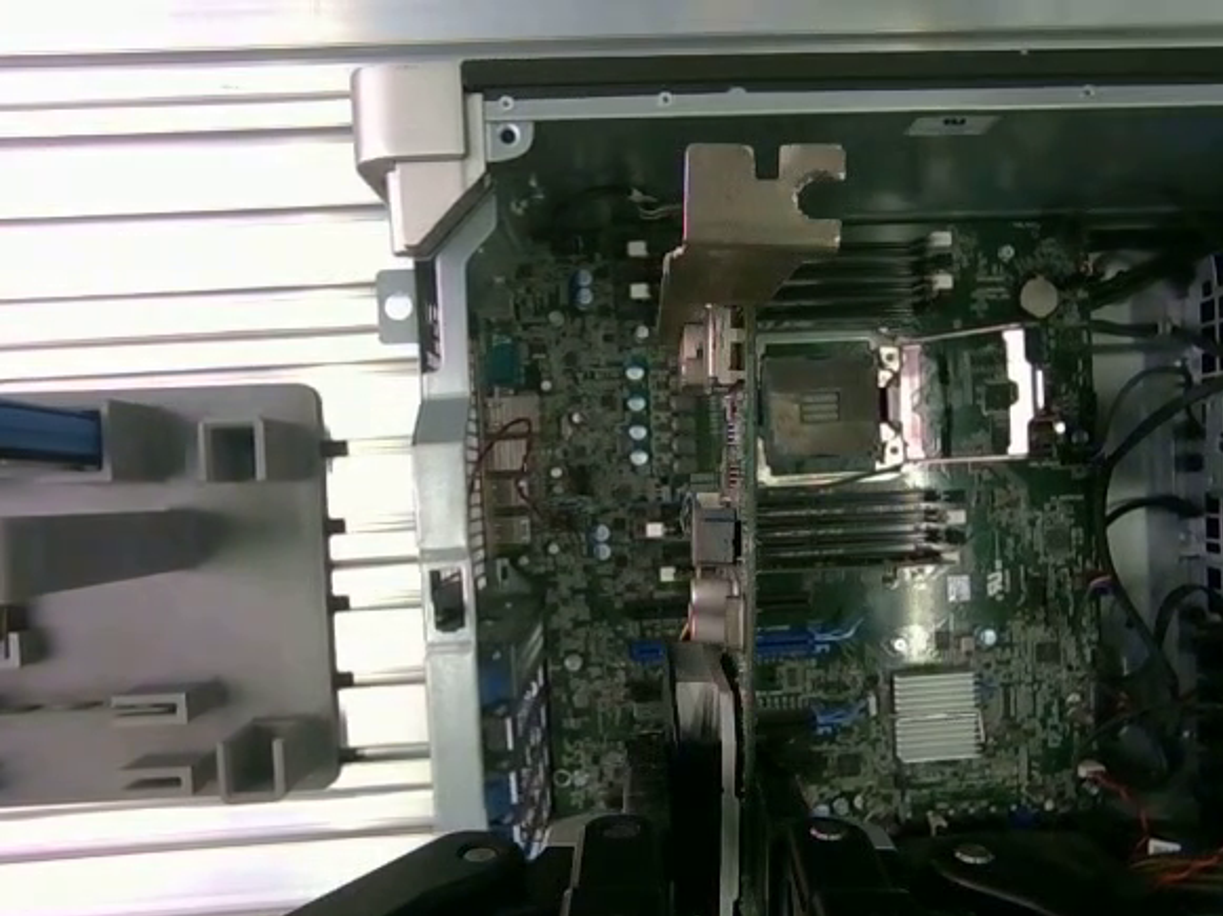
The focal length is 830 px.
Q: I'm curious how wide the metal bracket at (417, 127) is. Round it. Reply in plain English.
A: The width of the metal bracket at (417, 127) is 4 centimetres.
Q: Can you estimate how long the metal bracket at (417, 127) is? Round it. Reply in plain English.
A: Tip to tip, the metal bracket at (417, 127) measures about 6 centimetres.
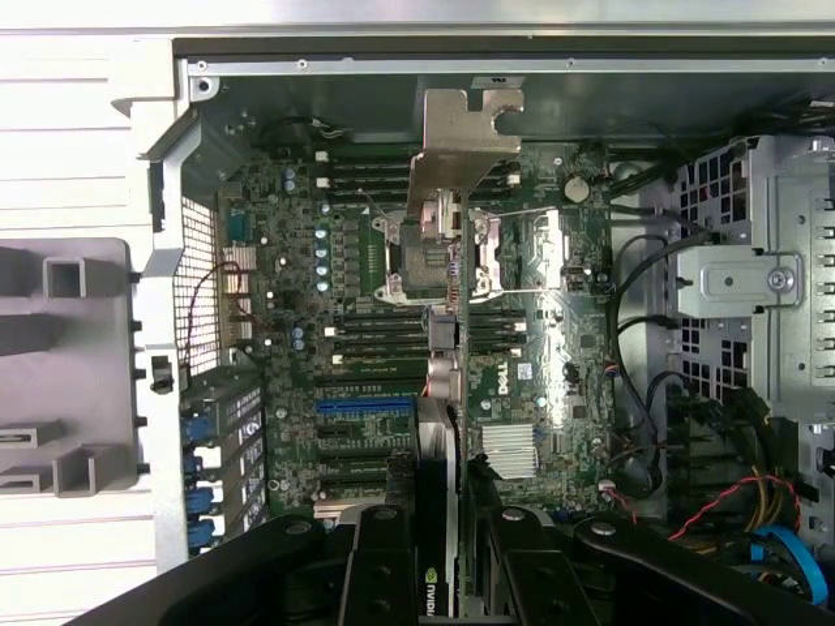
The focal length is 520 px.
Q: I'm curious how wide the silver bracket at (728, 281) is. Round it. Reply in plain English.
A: The width of the silver bracket at (728, 281) is 5 centimetres.
